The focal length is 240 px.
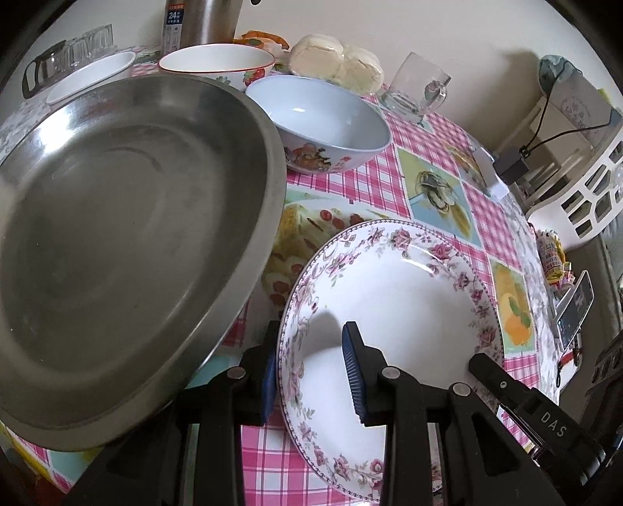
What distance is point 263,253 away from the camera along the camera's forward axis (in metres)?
0.077

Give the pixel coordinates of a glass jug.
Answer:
(65,62)

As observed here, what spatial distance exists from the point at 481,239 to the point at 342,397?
249 mm

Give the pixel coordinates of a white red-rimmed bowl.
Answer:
(218, 64)

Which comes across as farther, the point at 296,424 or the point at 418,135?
the point at 418,135

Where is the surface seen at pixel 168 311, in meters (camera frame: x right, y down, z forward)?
(-0.060, 0.018, 0.087)

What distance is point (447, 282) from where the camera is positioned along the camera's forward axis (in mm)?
162

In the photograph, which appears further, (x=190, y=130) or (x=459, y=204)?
(x=459, y=204)

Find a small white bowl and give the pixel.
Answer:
(93, 74)

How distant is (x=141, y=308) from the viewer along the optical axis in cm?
8.4

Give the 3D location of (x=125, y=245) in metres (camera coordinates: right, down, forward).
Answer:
(-0.091, -0.011, 0.092)

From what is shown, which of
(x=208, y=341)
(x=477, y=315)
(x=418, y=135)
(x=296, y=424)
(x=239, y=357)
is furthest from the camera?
(x=418, y=135)

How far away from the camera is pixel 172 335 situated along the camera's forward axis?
0.082 m

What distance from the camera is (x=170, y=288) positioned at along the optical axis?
92 mm

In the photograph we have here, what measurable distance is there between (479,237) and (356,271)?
0.666 feet

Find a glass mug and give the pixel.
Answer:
(419, 91)

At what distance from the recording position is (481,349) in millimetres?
147

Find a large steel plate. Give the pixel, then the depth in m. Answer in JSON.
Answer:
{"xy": [116, 241], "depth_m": 0.091}

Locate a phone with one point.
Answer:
(576, 307)

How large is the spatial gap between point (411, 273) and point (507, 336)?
0.534 feet

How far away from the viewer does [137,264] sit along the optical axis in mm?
91

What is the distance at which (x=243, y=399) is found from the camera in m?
0.066
